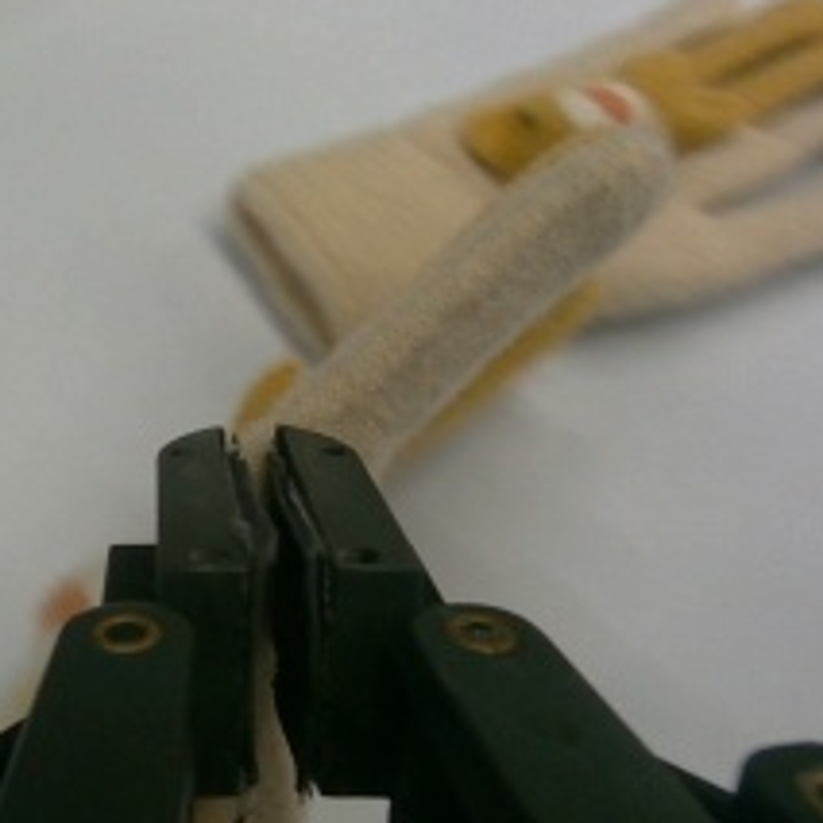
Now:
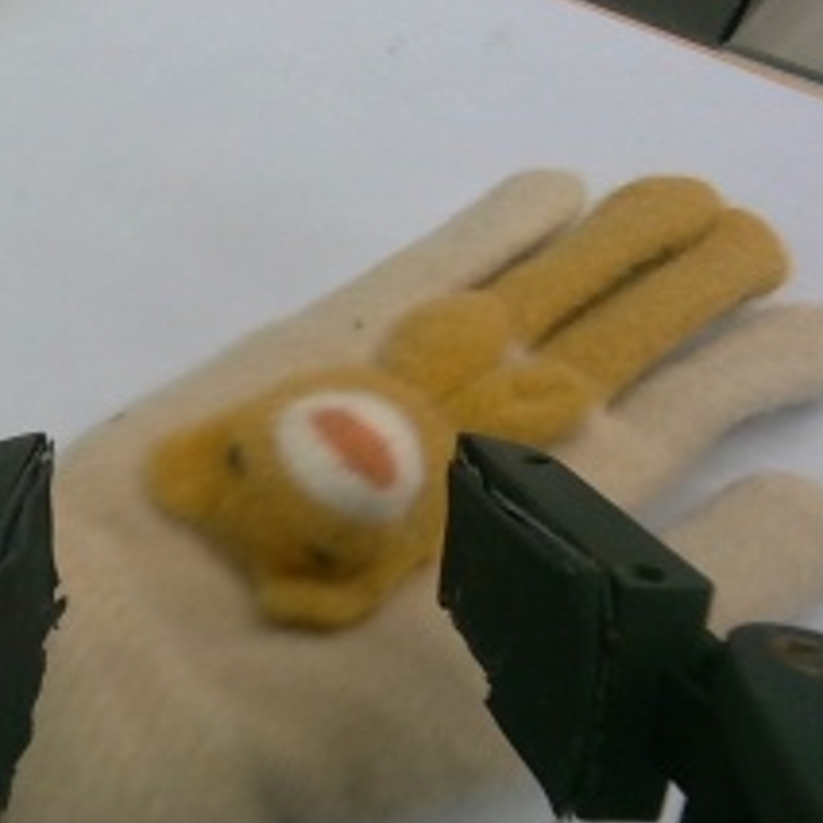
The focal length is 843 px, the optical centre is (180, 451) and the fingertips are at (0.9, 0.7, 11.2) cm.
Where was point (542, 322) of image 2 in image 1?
[714, 74]
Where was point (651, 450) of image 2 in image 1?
[783, 146]
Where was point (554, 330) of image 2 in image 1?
[723, 78]
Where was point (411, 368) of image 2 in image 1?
[634, 86]
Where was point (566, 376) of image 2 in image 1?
[732, 99]
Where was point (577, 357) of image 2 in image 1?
[740, 92]
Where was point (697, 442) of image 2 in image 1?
[817, 149]
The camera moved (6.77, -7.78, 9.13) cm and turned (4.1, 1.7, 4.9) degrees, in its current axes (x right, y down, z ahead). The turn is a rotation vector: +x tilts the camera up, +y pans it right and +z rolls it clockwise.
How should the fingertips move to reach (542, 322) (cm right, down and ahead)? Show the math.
Same point in image 1: (714, 74)
Lens distortion: small
Corrected for the turn = (714, 74) rotated by (-4.1, -1.7, -4.9) degrees = (635, 109)
Parallax in y = 109 − 322 = -213 px
Pixels from centre = 109 − 451 = -342 px
Depth = (focal length × move down − pixels from centre × move ahead) / parallax = (843 × (-7.78) − (-342) × 9.13) / (-213) = (-6558.54 − (-3122.46)) / (-213) = -3436.08 / (-213) = 16.1 cm
Right of the camera = (x − centre x) × depth / focal length = (542 − 180) × 16.1 / 843 = 6.9 cm
Down from the camera = (y − centre y) × depth / focal length = (322 − 451) × 16.1 / 843 = -2.5 cm
Offset = (right, down, depth) − fingertips = (6.9, -2.5, 16.1) − (0.9, 0.7, 11.2) = (6.0, -3.2, 4.9) cm
Would closing now pinch that exact spot? no
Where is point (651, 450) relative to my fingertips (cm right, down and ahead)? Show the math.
Same point in image 1: (783, 146)
Lens distortion: small
Corrected for the turn = (783, 146) rotated by (-4.1, -1.7, -4.9) degrees = (708, 171)
Parallax in y = 171 − 450 = -279 px
Pixels from centre = 171 − 451 = -280 px
Depth = (focal length × move down − pixels from centre × move ahead) / parallax = (843 × (-7.78) − (-280) × 9.13) / (-279) = (-6558.54 − (-2556.4)) / (-279) = -4002.14 / (-279) = 14.3 cm
Right of the camera = (x − centre x) × depth / focal length = (651 − 180) × 14.3 / 843 = 8.0 cm
Down from the camera = (y − centre y) × depth / focal length = (450 − 451) × 14.3 / 843 = 0.0 cm
Offset = (right, down, depth) − fingertips = (8.0, 0.0, 14.3) − (0.9, 0.7, 11.2) = (7.1, -0.7, 3.1) cm
Would closing now pinch that exact spot? no
